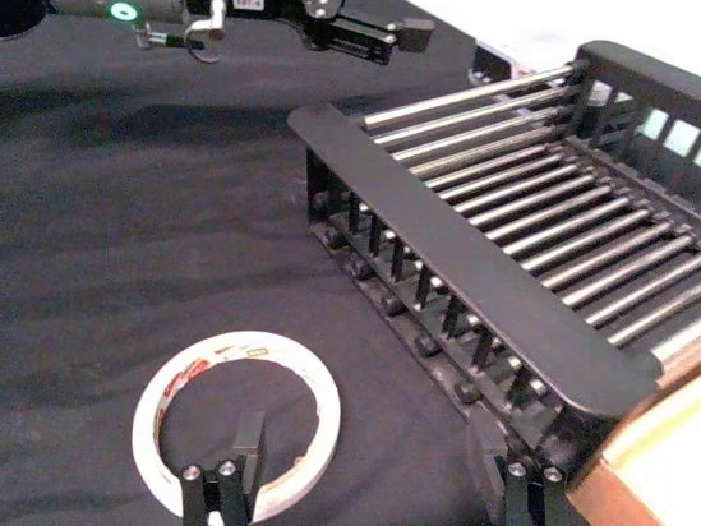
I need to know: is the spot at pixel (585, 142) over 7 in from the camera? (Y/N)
Y
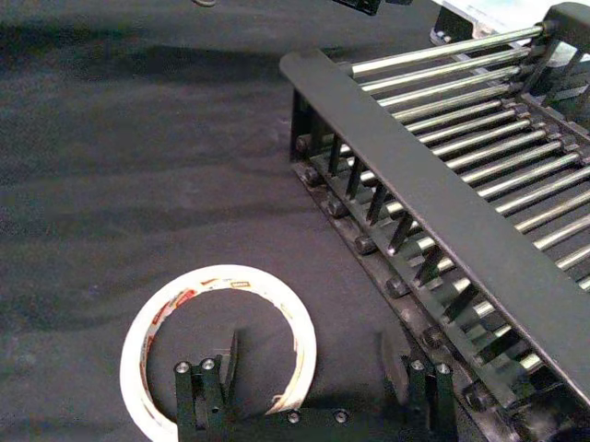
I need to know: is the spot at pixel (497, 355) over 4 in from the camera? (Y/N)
Y
